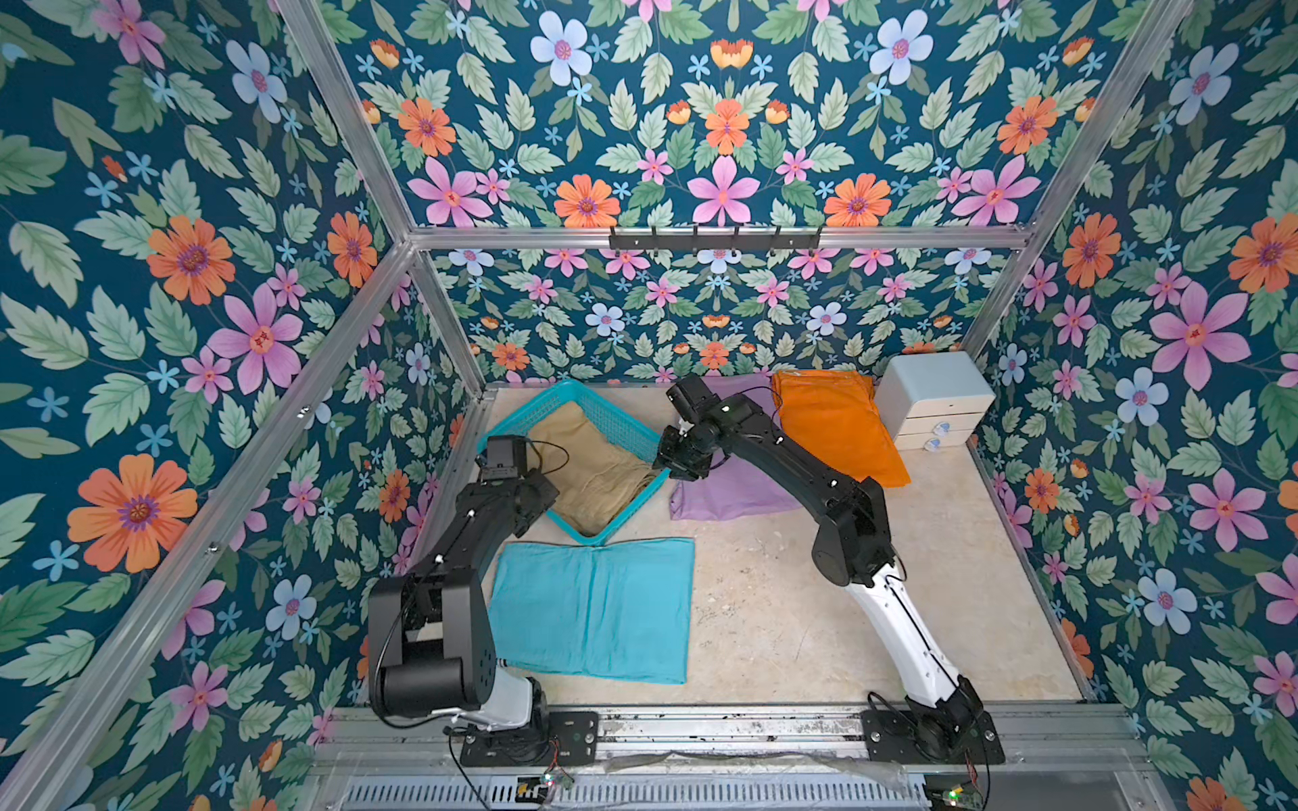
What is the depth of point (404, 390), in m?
0.99
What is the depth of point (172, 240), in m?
0.55
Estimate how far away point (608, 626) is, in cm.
84.4
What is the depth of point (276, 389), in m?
0.68
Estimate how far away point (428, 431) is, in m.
1.08
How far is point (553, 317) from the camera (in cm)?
111.6
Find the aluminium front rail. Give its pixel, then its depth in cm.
(386, 757), 73.9 cm
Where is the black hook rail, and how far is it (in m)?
(695, 242), 0.940 m
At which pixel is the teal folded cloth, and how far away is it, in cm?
(621, 609), 86.2 cm
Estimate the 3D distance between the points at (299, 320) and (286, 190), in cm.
17.8
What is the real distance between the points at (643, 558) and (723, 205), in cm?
67.6
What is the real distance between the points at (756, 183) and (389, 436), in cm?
83.1
